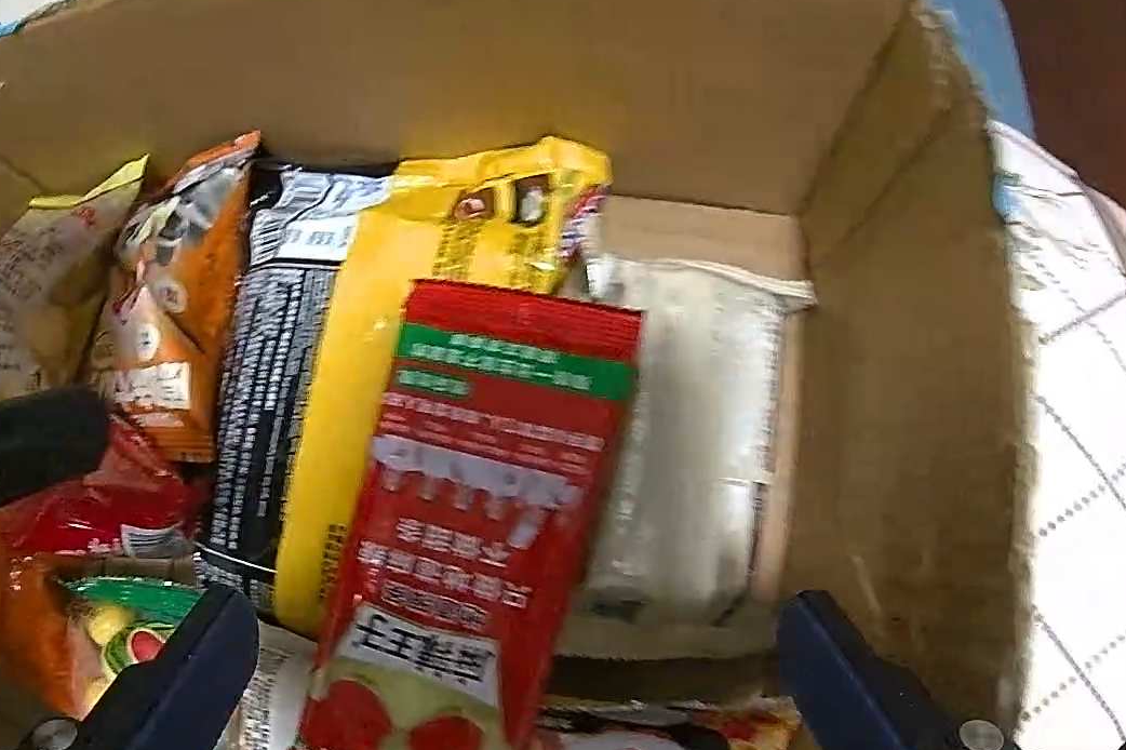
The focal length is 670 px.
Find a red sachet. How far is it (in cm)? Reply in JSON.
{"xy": [505, 407], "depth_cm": 15.4}
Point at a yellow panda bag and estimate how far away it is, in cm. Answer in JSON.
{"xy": [505, 217], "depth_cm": 18.0}
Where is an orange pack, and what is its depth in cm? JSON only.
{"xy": [181, 246], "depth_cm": 19.1}
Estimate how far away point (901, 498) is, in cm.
12.4
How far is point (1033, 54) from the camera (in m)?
0.54
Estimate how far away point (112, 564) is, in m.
0.18
